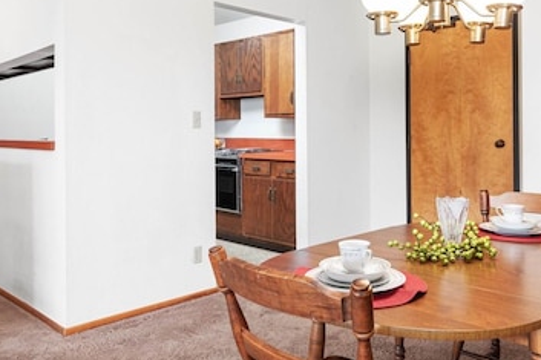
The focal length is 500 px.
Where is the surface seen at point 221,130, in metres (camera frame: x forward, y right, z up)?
(6.36, -0.59, 0.63)

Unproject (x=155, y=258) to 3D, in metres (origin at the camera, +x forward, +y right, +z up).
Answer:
(3.34, -0.71, -0.48)

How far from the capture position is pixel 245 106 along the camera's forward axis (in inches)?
236

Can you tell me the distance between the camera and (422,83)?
4220 millimetres

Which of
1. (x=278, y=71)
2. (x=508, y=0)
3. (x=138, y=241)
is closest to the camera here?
(x=508, y=0)

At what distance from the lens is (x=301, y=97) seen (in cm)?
420

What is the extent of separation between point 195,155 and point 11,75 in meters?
2.11

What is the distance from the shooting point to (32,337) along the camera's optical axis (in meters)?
3.00

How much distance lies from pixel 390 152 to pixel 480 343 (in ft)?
7.35

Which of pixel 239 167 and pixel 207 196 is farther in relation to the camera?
pixel 239 167

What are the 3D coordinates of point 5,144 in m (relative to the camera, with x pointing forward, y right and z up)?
(3.63, -1.77, 0.26)

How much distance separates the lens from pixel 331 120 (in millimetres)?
4345

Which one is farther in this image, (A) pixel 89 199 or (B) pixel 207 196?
(B) pixel 207 196

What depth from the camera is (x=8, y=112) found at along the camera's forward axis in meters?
5.01

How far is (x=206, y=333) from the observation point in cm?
293

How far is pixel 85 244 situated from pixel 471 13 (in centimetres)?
240

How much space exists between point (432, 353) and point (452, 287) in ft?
4.59

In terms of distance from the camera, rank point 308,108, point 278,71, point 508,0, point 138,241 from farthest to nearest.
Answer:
point 278,71 → point 308,108 → point 138,241 → point 508,0

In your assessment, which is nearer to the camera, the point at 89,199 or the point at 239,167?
the point at 89,199

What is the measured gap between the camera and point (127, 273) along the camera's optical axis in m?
3.23

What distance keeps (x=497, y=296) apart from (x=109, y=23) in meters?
2.64

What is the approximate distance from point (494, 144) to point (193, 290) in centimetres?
250

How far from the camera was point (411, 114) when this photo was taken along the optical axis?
4.33m
